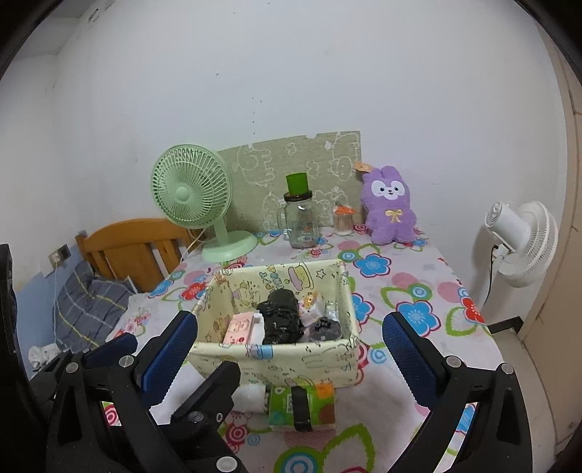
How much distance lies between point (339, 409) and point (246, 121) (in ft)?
2.254

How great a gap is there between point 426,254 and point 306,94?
51.7 cm

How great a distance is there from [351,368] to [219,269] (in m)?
0.427

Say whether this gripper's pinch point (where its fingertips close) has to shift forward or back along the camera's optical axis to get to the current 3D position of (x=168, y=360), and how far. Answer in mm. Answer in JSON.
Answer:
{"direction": "back", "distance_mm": 55}

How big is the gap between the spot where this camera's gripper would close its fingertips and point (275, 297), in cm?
17.3

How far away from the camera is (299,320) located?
285mm

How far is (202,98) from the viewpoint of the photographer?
1.775 feet

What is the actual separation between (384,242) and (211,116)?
0.613 metres

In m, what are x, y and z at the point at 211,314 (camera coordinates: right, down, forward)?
(-0.107, 0.090, 0.287)

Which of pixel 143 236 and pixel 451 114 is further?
pixel 143 236

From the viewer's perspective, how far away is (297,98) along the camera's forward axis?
51.9cm

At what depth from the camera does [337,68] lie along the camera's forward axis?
0.458 metres

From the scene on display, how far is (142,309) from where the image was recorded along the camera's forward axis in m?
0.431

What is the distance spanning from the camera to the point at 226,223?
0.732 metres

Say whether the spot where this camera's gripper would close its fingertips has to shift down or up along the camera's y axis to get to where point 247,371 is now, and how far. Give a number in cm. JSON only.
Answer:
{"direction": "down", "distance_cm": 9.9}

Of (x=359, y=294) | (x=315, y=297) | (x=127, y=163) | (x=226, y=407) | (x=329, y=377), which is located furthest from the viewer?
(x=127, y=163)

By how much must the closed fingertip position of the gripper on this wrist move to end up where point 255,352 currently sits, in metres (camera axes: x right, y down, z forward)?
(-0.033, 0.062, 0.067)

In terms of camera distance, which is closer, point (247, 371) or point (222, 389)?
point (222, 389)

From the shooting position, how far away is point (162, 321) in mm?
387

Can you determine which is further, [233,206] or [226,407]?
[233,206]

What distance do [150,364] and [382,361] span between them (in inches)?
10.91

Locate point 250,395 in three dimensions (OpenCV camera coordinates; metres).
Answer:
(-0.045, 0.172, 0.221)

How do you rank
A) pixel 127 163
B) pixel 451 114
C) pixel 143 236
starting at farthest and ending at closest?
pixel 143 236 > pixel 127 163 > pixel 451 114

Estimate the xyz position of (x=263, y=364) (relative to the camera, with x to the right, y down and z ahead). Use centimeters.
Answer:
(-2.7, 11.8, 20.8)

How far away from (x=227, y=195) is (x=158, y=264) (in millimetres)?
615

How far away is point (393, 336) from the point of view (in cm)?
9.5

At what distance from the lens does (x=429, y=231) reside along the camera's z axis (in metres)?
0.631
